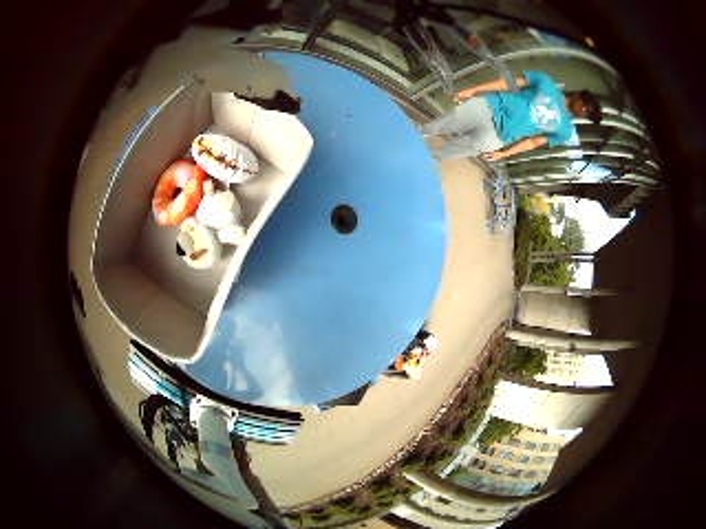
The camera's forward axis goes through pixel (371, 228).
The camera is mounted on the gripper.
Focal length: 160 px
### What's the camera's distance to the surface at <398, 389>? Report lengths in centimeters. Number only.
172

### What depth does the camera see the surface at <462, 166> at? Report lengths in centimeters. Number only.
273

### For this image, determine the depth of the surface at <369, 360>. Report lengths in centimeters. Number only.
46

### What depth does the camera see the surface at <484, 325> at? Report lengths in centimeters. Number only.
377

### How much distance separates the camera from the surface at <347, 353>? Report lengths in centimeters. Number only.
42

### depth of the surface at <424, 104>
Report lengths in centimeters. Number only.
158

